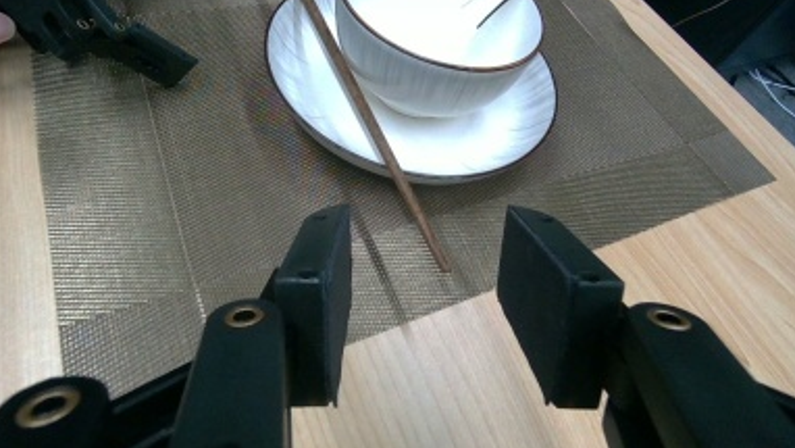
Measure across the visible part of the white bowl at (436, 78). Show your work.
Physical size ≈ 10.3 cm
Edges: (342, 44), (537, 44)
Apparent size = 537 - 342 = 195 px
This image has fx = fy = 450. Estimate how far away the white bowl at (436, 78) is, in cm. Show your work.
Distance = focal length · physical size / apparent size = 450 · 10.3 / 195 = 23.8 cm
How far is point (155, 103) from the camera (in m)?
0.261
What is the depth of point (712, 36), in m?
1.180
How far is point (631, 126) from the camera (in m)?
0.332
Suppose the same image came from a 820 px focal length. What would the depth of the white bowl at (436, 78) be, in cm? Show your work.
Distance = focal length · physical size / apparent size = 820 · 10.3 / 195 = 43.3 cm
